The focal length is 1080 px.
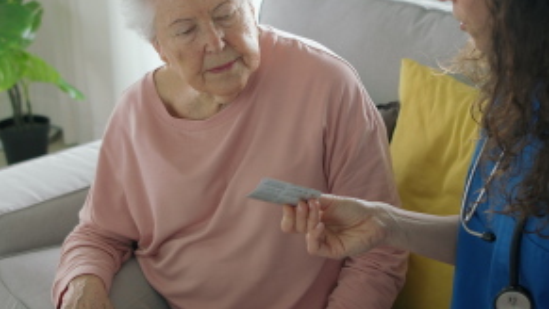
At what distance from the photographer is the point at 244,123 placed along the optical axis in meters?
1.81

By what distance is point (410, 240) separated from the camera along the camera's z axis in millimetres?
1510

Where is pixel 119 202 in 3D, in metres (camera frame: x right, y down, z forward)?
(-0.28, 0.09, 1.93)

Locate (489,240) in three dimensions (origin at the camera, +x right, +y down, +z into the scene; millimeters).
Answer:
(270, 108, 1351)

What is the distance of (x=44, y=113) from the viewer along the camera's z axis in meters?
4.28

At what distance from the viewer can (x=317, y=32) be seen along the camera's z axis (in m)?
2.21

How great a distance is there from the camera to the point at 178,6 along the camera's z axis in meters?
1.79

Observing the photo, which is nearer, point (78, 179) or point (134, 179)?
point (134, 179)

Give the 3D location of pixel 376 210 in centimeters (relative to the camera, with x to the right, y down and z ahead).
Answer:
(14, 8, 152)

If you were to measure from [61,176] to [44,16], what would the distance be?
2.02 m

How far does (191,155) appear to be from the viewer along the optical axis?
1.84m

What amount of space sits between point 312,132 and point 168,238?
329mm

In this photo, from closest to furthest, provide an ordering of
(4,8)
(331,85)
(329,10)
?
(331,85), (329,10), (4,8)

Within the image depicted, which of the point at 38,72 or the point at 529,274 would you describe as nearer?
the point at 529,274

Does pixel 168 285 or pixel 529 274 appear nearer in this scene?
pixel 529 274

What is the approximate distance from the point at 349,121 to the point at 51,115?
2672mm

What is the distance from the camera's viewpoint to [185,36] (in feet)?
5.88

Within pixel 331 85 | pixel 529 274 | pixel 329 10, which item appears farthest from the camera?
pixel 329 10

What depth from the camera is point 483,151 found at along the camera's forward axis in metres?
1.33

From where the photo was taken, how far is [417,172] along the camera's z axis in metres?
1.81

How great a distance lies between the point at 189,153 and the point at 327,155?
9.6 inches

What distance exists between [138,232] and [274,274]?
1.01 ft

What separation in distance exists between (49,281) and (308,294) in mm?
525
